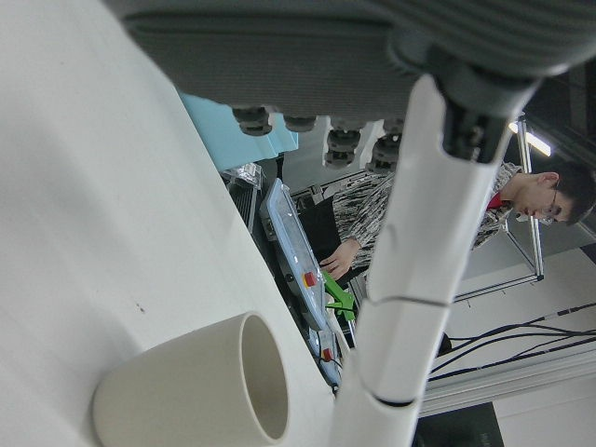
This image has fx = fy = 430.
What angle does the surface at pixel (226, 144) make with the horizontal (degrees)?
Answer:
90
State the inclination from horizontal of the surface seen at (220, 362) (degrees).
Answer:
89
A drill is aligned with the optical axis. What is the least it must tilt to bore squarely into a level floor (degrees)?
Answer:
79
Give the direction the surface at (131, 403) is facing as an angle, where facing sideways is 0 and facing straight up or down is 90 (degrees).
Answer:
18
